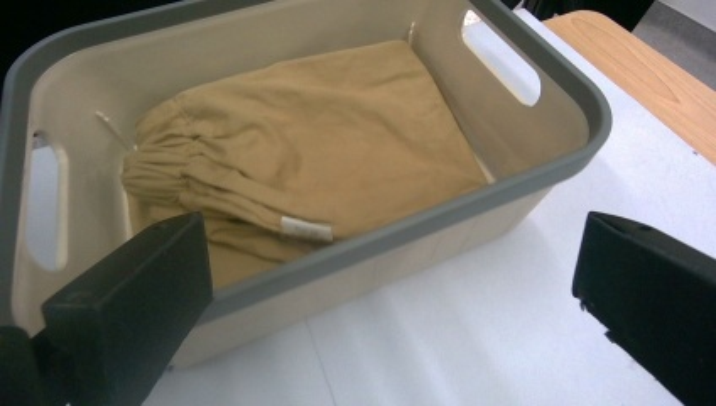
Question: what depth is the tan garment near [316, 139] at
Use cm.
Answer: Around 23.9 centimeters

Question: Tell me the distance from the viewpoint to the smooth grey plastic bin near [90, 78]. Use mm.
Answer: Around 223 millimeters

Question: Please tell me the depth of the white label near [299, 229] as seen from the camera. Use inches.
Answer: Around 7.6 inches

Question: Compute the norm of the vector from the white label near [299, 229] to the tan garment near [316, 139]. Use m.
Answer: Around 0.071 meters

